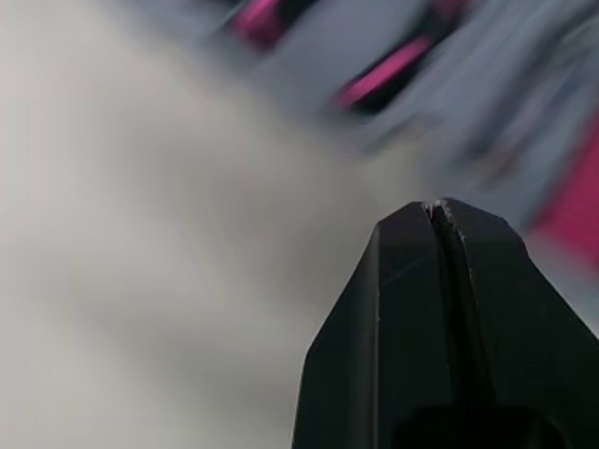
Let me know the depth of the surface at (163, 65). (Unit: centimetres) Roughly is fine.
approx. 20 centimetres
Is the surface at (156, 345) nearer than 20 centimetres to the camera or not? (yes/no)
yes
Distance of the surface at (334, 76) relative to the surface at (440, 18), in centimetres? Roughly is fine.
approx. 4 centimetres
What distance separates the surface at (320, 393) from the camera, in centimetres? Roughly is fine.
approx. 6 centimetres
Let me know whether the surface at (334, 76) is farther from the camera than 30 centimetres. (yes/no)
no
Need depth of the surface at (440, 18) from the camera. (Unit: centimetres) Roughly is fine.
approx. 20 centimetres
